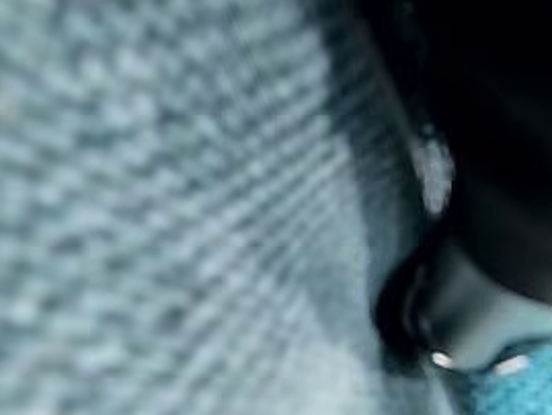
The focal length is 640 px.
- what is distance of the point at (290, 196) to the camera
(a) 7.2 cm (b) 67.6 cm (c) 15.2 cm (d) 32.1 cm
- a
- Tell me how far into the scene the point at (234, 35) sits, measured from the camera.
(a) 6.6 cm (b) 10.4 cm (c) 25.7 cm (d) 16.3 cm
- a
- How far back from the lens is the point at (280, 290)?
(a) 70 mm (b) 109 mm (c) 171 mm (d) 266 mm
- a
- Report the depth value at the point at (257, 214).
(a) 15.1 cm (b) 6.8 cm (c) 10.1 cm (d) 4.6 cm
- b
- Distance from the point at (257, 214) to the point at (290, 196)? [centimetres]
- 0.5 cm
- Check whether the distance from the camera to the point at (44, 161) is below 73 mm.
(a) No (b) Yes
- b
